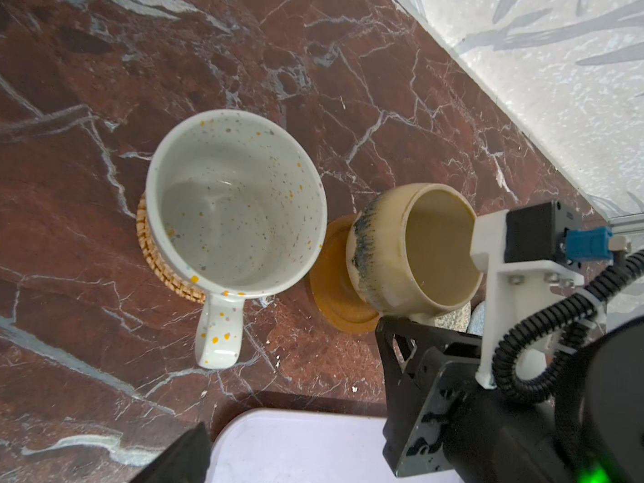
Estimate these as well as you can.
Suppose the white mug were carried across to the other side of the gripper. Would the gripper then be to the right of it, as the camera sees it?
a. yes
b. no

b

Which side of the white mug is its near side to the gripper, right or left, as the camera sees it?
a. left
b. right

b

